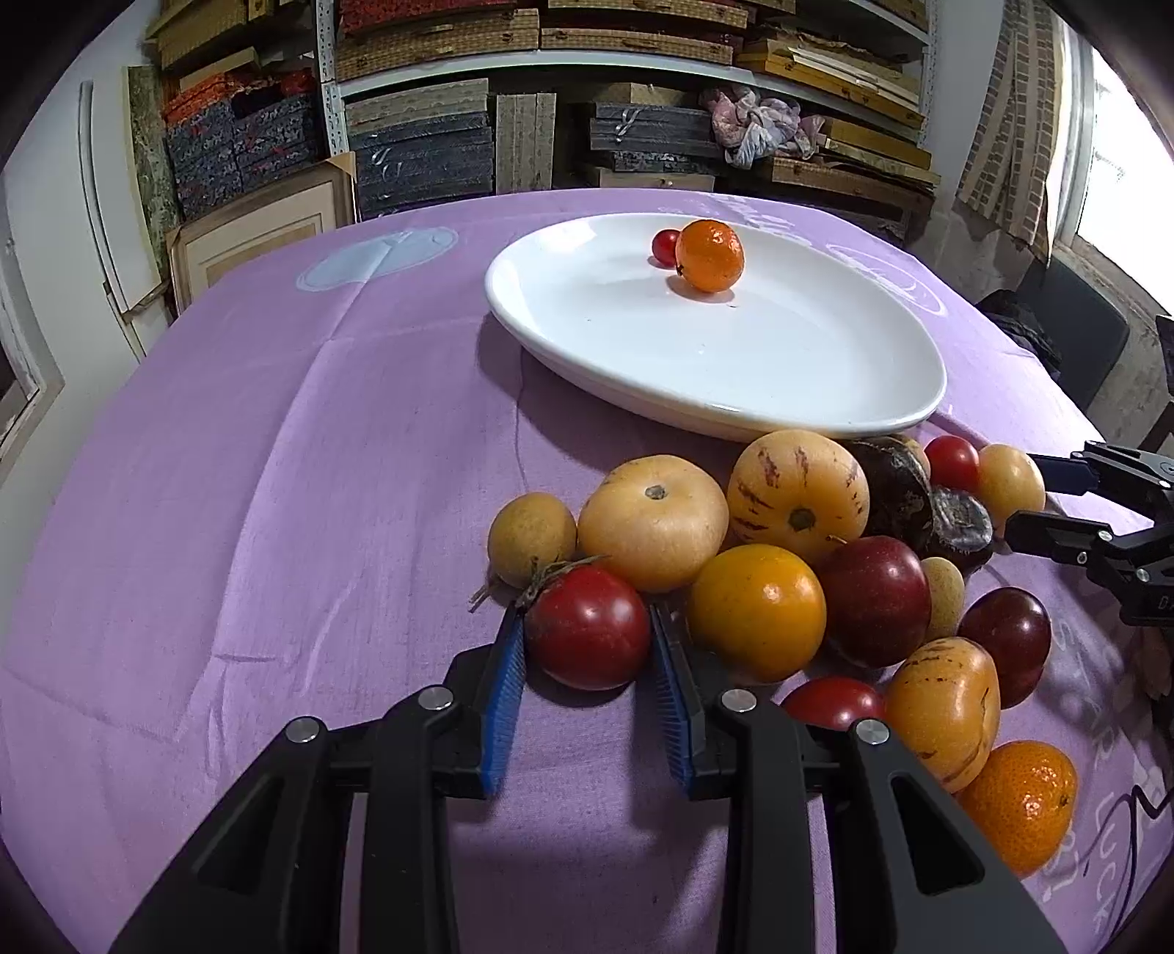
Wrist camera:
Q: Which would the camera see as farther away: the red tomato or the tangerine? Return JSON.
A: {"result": "tangerine"}
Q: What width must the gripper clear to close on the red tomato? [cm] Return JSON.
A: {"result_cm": 3.2}
